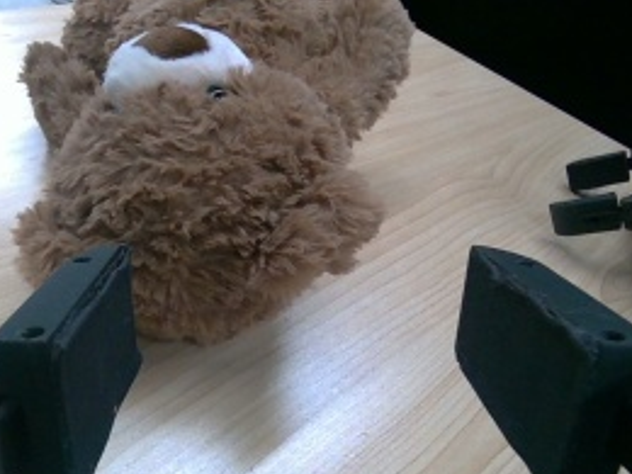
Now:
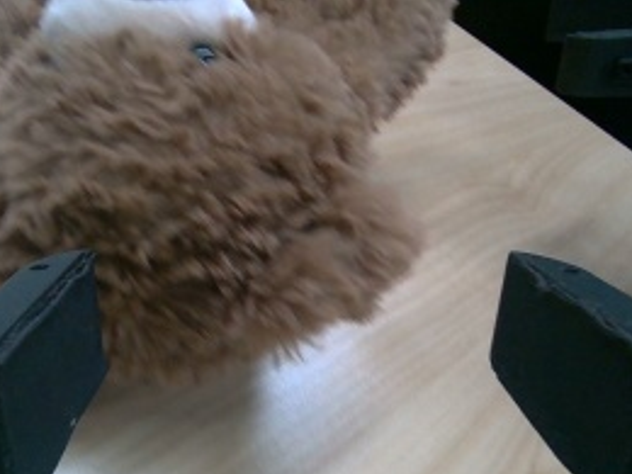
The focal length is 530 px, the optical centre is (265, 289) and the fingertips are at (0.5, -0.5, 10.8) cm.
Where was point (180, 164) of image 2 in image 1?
[206, 167]
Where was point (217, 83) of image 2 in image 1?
[227, 112]
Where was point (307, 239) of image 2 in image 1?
[297, 211]
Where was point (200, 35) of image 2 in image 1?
[213, 80]
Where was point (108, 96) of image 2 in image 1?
[155, 127]
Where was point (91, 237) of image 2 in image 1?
[150, 221]
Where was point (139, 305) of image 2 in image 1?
[184, 268]
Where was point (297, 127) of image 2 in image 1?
[285, 136]
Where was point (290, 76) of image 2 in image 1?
[278, 102]
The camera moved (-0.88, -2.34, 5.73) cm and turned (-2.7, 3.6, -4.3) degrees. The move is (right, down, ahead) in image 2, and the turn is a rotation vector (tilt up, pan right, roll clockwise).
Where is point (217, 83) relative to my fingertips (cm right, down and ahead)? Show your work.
In image 1: (227, 112)
Lens distortion: small
Corrected for the turn = (227, 112) rotated by (2.7, -3.6, 4.3) degrees = (207, 79)
Shift in x = 207 − 217 = -10 px
Pixels from centre = 207 − 265 = -58 px
Depth = (focal length × move right − pixels from centre × move ahead) ÷ shift = (530 × (-0.88) − (-58) × 5.73) ÷ (-10) = (-466.4 − (-332.34)) ÷ (-10) = -134.06 ÷ (-10) = 13.4 cm
Right of the camera = (x − centre x) × depth ÷ focal length = (217 − 265) × 13.4 ÷ 530 = -1.2 cm
Down from the camera = (y − centre y) × depth ÷ focal length = (83 − 289) × 13.4 ÷ 530 = -5.2 cm
From the fingertips = (right, down, depth) − fingertips = (-1.2, -5.2, 13.4) − (0.5, -0.5, 10.8) = (-1.7, -4.7, 2.6) cm
Would the fingertips close on that exact spot? no
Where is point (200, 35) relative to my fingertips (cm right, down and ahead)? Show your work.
In image 1: (213, 80)
Lens distortion: small, but there's too little parallax to triangulate reliably
Estimated depth ≈ 14.3 cm
Right of the camera = (x − centre x) × depth ÷ focal length = (200 − 265) × 14.3 ÷ 530 = -1.8 cm
Down from the camera = (y − centre y) × depth ÷ focal length = (35 − 289) × 14.3 ÷ 530 = -6.9 cm
From the fingertips = (right, down, depth) − fingertips = (-1.8, -6.9, 14.3) − (0.5, -0.5, 10.8) = (-2.3, -6.4, 3.5) cm
Would the fingertips close on that exact spot? no
